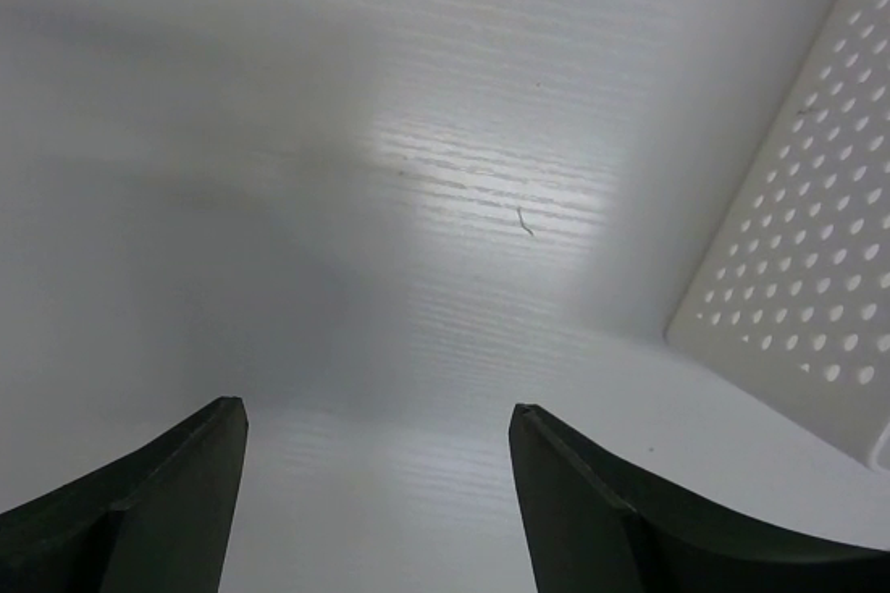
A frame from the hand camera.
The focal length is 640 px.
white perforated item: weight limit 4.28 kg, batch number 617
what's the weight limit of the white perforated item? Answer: 4.28 kg
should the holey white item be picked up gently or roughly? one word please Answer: gently
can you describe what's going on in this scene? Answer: the camera is looking down at a pale, slightly shiny surface with faint lines and a few dark specks on it. part of a white perforated item sits at the right, and two dark gripper fingers reach in from the bottom. nothing is being held between them.
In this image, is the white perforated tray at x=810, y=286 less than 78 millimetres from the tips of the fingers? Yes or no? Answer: no
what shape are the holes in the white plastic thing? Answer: they're small and rounded, roughly oval from this angle.
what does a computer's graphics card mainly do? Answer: renders images for the display
